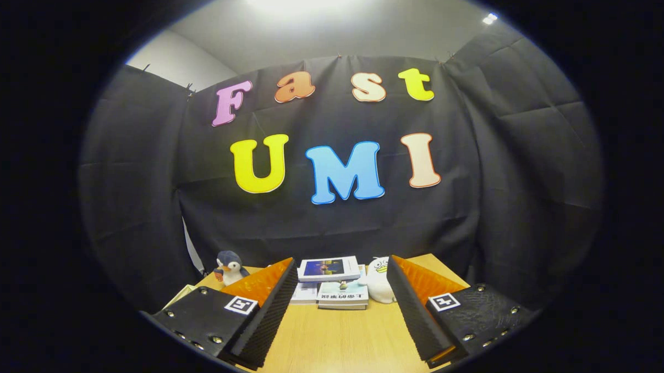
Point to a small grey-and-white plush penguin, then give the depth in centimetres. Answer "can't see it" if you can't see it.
(229, 267), 53.4 centimetres
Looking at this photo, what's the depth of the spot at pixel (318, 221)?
about 88.5 centimetres
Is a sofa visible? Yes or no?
no
